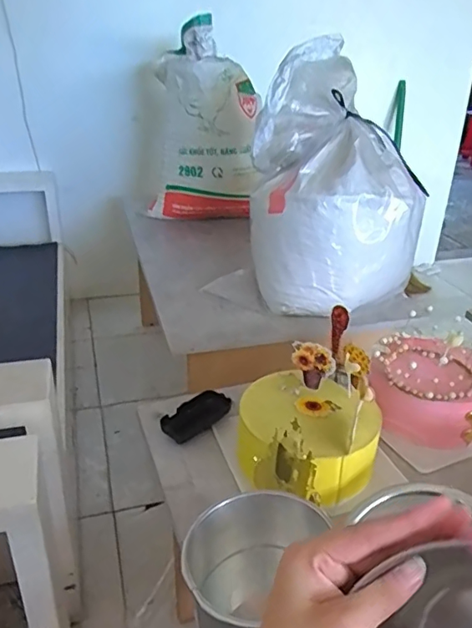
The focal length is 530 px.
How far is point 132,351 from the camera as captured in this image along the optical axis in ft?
6.520

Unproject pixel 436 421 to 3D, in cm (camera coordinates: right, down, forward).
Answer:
(28.6, 15.3, 74.9)

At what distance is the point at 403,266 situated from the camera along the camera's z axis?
1.117 meters

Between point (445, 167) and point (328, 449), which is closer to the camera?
point (328, 449)

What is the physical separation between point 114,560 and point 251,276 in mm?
705

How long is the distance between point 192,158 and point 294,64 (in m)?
0.479

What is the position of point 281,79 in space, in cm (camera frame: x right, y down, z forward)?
(8.9, -46.5, 105.5)

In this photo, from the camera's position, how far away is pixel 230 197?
1584mm

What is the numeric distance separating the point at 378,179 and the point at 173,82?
77.1 centimetres

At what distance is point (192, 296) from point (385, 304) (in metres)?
0.421

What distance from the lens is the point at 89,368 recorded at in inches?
68.25

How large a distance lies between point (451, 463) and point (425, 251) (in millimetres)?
2018

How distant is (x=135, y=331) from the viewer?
1.979 m

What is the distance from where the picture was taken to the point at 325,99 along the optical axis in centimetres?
113.3

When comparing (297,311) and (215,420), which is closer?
(215,420)

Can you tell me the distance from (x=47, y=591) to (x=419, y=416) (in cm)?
55.5

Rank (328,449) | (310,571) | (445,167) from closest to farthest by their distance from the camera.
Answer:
(310,571), (328,449), (445,167)

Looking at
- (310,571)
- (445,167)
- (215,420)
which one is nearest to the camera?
(310,571)

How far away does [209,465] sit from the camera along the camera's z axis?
26.76 inches

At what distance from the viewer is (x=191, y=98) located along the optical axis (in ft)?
4.794

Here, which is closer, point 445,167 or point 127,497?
point 127,497

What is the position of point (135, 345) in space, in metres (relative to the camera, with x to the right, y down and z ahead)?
(-0.380, 0.119, 1.984)

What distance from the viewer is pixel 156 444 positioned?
72.0 cm
